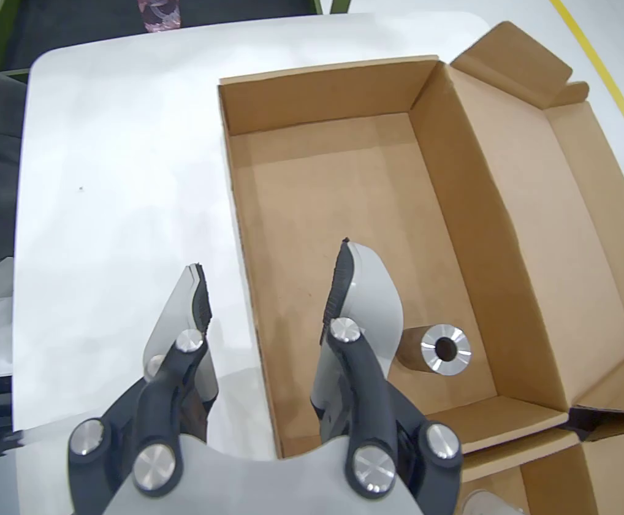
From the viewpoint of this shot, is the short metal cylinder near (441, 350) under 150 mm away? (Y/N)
N.
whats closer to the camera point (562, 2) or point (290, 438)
point (290, 438)
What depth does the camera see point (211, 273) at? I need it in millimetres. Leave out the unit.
270
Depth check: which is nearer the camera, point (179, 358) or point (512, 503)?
point (179, 358)
